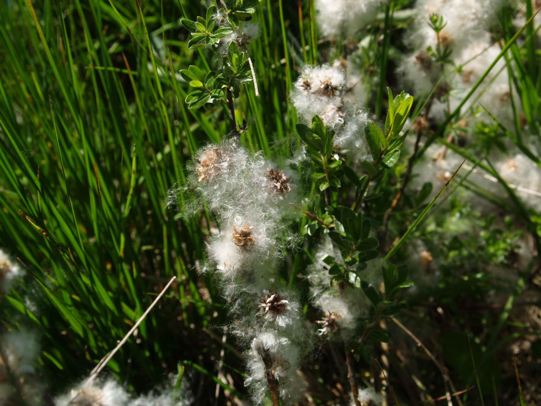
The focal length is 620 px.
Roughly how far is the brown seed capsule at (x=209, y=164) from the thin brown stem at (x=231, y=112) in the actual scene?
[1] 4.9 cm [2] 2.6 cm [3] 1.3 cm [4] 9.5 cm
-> 2
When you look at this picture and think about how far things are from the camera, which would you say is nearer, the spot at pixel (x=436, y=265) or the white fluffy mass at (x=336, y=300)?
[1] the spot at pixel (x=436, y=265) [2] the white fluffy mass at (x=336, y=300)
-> 2
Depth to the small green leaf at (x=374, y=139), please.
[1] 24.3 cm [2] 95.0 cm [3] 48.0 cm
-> 1
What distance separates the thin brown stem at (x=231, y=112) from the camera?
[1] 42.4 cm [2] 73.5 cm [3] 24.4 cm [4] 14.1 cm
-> 3
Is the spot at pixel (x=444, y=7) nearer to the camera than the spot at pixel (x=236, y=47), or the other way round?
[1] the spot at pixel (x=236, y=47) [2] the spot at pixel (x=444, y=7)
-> 1
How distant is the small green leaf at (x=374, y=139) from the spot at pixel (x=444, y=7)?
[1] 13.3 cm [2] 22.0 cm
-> 1
